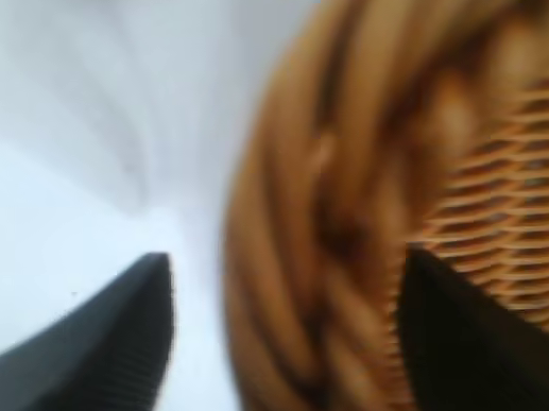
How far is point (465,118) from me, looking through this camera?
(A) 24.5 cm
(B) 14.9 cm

(B) 14.9 cm

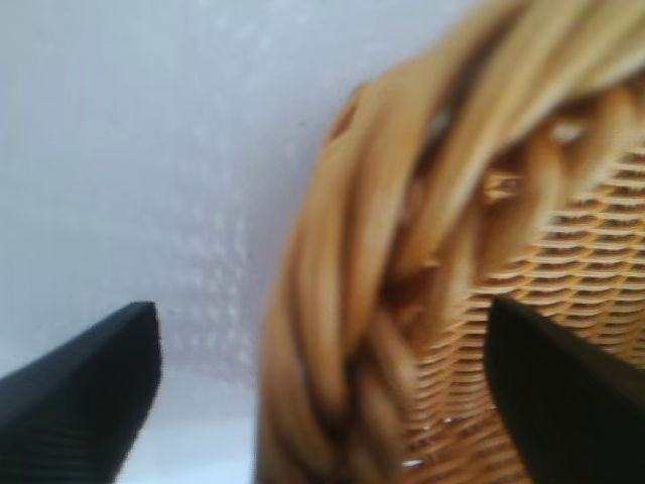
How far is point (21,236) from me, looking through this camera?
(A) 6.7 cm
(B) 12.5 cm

(B) 12.5 cm

